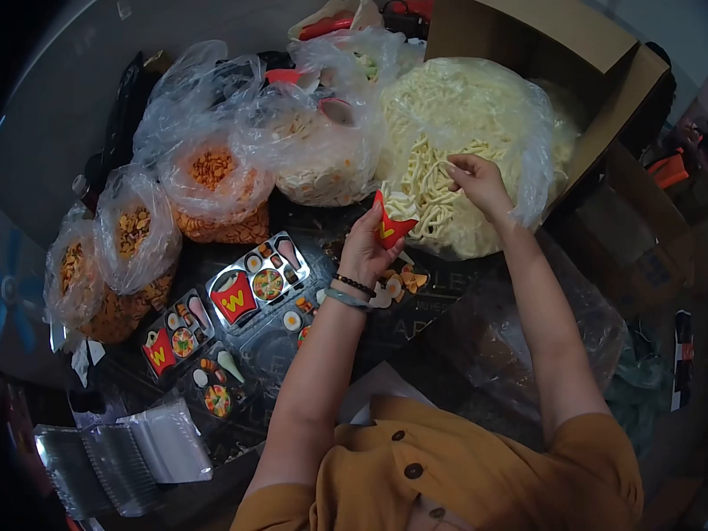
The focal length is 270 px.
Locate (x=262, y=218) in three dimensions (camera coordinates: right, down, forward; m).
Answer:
(-0.183, -0.092, 0.514)

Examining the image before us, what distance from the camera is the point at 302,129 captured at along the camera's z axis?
0.536m

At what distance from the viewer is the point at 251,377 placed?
42.5 centimetres

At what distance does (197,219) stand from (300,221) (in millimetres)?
211

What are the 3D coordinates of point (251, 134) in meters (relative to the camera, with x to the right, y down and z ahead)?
(-0.173, -0.212, 0.387)

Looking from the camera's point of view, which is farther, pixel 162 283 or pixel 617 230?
pixel 617 230

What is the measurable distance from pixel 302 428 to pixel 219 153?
57.6cm

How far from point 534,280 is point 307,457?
35.7 centimetres

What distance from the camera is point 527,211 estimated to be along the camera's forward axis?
0.249 meters

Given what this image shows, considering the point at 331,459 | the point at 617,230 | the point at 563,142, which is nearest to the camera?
the point at 331,459

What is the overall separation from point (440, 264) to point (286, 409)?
0.369 m

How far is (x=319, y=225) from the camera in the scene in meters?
0.538

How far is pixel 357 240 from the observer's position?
1.258 ft

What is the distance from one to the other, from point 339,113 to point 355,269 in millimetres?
299

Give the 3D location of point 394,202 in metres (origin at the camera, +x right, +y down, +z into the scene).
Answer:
(0.061, -0.097, 0.409)

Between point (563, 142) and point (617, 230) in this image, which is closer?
point (563, 142)

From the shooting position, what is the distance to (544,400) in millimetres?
243

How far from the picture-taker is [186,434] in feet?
1.225

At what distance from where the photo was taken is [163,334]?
1.424 feet

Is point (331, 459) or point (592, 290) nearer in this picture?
point (331, 459)

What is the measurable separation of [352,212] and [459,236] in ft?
0.702

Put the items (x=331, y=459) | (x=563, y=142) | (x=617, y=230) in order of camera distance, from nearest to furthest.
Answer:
(x=331, y=459), (x=563, y=142), (x=617, y=230)

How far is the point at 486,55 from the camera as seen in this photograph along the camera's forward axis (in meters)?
0.452
